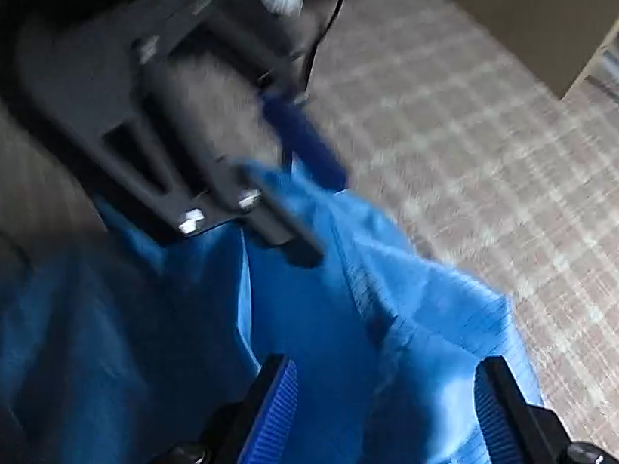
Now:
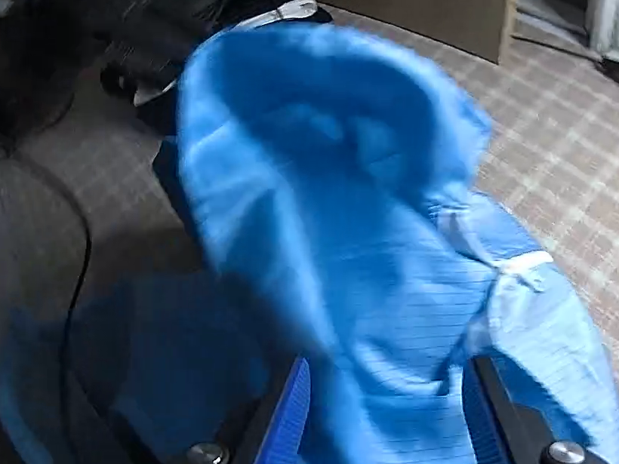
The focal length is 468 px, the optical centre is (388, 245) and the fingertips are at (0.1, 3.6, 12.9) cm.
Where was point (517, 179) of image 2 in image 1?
[548, 252]
